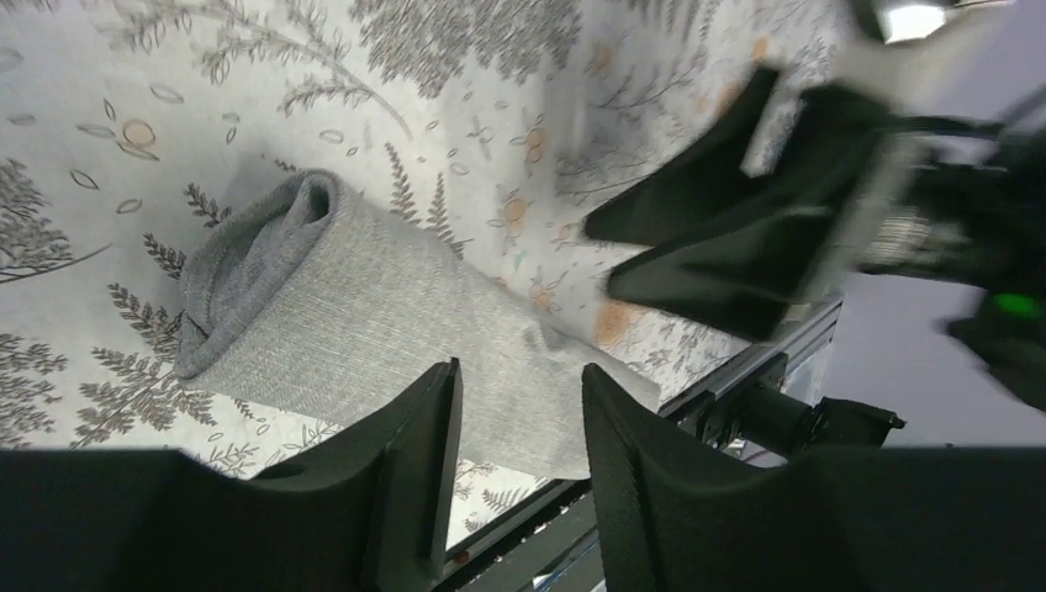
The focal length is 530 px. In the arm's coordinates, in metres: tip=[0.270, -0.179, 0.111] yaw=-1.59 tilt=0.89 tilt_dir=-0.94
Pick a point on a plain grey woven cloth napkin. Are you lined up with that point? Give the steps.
Plain grey woven cloth napkin: pixel (336, 301)
Spot straight below the gripper: (397, 306)
Offset right in the image ≈ -0.024 m
Offset up in the image ≈ 0.010 m
Image right, in the arm's axes = (cos(yaw), sin(yaw)) = (cos(-1.59), sin(-1.59)) = (-0.019, -1.000)
Image up, in the arm's axes = (-sin(yaw), cos(yaw)) = (1.000, -0.019)
Move = offset right × image right + offset up × image up = -0.024 × (-0.019, -1.000) + 0.010 × (1.000, -0.019) = (0.010, 0.024) m
Target = tip + move = (0.270, -0.179) + (0.010, 0.024) = (0.280, -0.155) m
Distance to move = √(0.010² + 0.024²) = 0.026 m
Lined up (within 0.02 m)? 0.026 ≥ 0.02, so no
